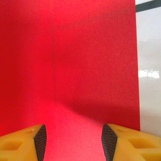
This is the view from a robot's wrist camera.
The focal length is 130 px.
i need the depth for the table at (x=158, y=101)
Roughly 0.074 m.
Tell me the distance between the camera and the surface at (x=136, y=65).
Roughly 0.077 m.
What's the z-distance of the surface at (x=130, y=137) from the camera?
Roughly 0.071 m.
